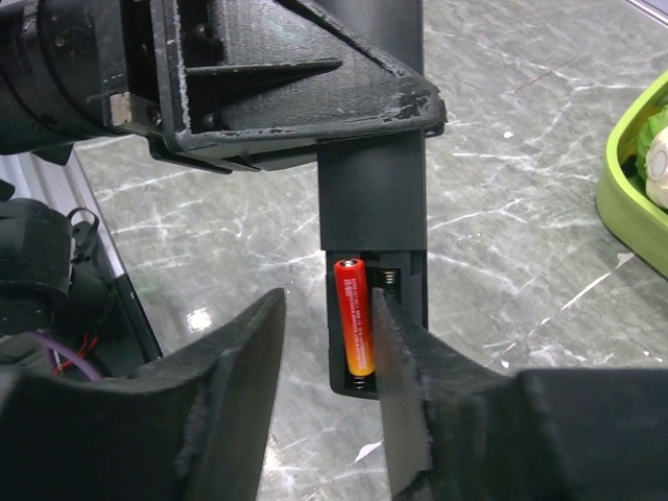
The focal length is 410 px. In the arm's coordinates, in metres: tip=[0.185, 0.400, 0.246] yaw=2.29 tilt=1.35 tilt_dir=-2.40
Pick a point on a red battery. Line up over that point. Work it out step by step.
Red battery: at (349, 270)
Spot straight below the gripper: (327, 299)
Offset right in the picture: about 0.009 m
Offset up in the picture: about 0.006 m
Picture right, in the arm's axes = (cos(yaw), sin(yaw)) = (cos(2.29), sin(2.29)) = (-0.659, 0.752)
Picture up, in the arm's axes = (-sin(yaw), cos(yaw)) = (-0.752, -0.659)
Move = offset right * picture right + offset up * picture up = 0.009 * (-0.659, 0.752) + 0.006 * (-0.752, -0.659) = (-0.010, 0.003) m
Target = tip + move = (0.185, 0.400) + (-0.010, 0.003) = (0.175, 0.403) m
Length of the move = sqrt((-0.010)^2 + 0.003^2) = 0.010 m
Lined up to begin with (within 0.02 m)? 0.010 < 0.02, so yes
